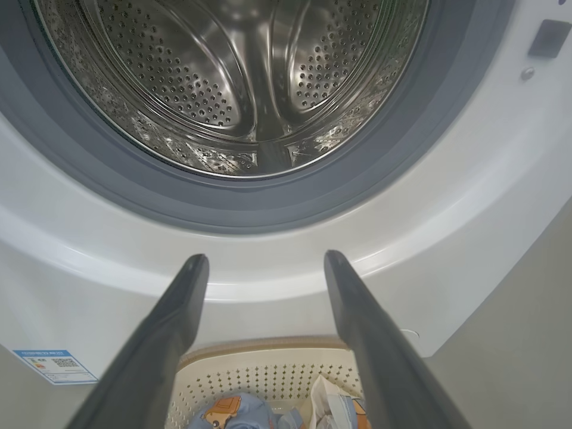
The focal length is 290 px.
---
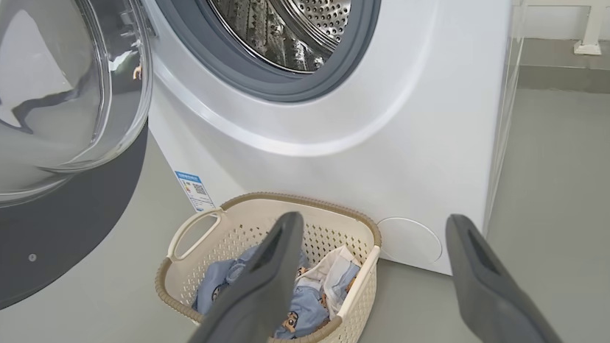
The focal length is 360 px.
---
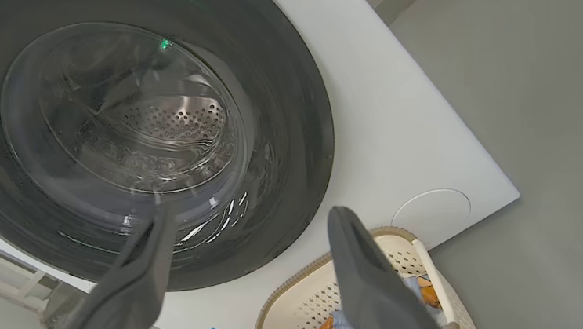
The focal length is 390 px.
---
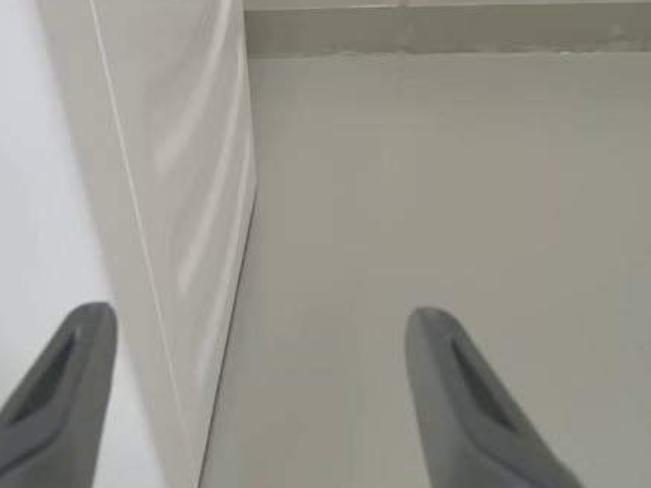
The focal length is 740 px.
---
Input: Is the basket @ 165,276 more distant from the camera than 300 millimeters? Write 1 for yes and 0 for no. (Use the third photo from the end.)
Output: 1
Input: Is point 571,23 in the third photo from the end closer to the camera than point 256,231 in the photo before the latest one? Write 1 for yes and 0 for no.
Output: 0
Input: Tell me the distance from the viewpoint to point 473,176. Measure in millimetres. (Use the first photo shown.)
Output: 247 millimeters.
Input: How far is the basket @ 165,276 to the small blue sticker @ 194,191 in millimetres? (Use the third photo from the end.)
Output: 258 millimeters.
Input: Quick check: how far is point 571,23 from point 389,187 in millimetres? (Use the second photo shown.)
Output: 940 millimeters.
